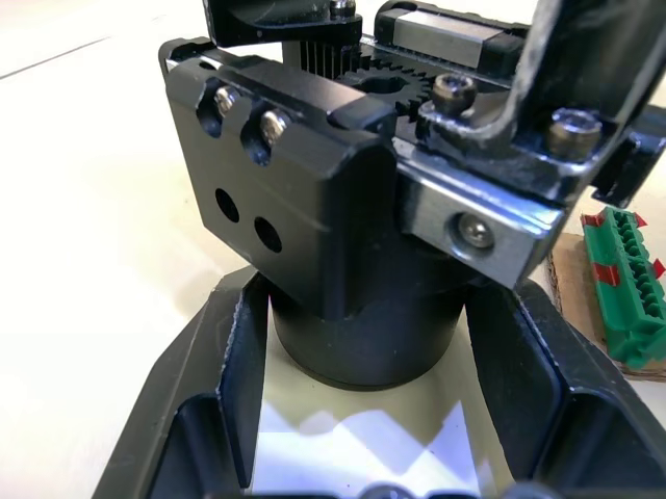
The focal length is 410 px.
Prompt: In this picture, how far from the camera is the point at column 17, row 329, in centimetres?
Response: 10.1 centimetres

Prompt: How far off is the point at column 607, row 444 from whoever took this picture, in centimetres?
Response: 5.7 centimetres

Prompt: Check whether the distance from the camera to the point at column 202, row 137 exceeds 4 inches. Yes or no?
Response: No

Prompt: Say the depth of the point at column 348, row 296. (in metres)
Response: 0.061 metres

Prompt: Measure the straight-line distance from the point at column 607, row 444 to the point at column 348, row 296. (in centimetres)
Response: 4.2 centimetres

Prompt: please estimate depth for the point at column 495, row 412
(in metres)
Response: 0.075 metres

